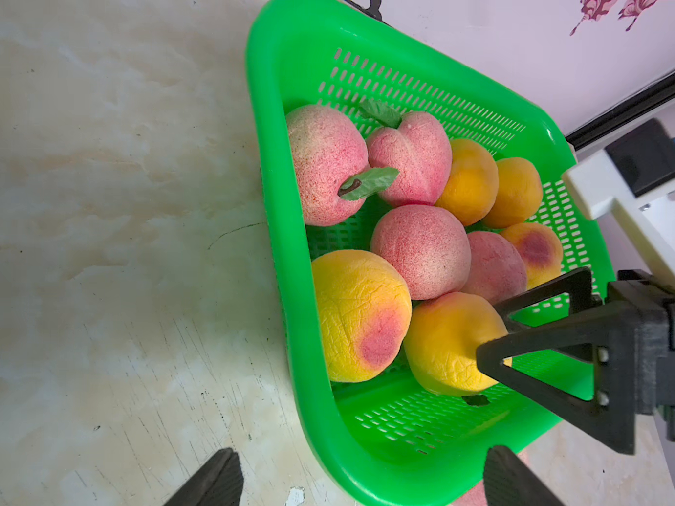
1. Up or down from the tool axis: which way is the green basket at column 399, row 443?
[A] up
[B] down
[B] down
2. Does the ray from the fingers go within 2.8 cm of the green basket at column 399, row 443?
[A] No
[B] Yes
[A] No
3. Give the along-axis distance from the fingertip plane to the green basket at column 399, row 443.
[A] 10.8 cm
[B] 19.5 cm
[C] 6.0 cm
[C] 6.0 cm
